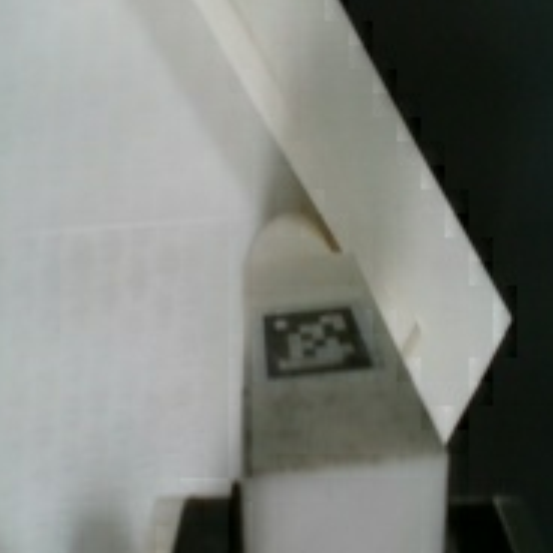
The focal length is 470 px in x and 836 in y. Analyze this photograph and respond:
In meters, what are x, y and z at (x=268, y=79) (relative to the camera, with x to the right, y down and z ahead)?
(-0.002, -0.030, 0.127)

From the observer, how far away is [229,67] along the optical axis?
151 mm

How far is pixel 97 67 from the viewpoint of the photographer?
15.0 cm

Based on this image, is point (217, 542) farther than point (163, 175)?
No

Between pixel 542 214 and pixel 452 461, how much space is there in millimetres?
59

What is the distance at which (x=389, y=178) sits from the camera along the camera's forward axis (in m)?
0.131

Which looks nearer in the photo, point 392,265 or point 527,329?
point 392,265

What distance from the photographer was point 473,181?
16.0 centimetres

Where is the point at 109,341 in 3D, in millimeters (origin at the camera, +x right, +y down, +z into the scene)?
(-55, 12, 161)

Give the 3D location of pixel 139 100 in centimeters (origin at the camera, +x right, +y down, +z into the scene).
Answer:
(-4.3, -3.1, 15.2)

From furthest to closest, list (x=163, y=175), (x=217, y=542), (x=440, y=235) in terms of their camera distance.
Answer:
(x=163, y=175), (x=440, y=235), (x=217, y=542)

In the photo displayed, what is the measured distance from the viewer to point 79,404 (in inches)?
6.45

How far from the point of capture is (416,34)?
6.03 inches

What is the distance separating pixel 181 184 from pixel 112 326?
0.035 metres

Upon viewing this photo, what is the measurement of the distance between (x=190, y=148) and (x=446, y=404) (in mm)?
91

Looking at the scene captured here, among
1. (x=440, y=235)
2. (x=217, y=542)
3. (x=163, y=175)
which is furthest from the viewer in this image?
(x=163, y=175)

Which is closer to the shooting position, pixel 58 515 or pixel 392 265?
pixel 392 265

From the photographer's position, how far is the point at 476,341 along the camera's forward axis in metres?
0.138

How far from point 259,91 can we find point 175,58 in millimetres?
37

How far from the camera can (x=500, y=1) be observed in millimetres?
153

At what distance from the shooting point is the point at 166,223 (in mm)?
157

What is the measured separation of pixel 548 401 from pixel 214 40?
13.9cm

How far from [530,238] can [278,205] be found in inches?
3.51
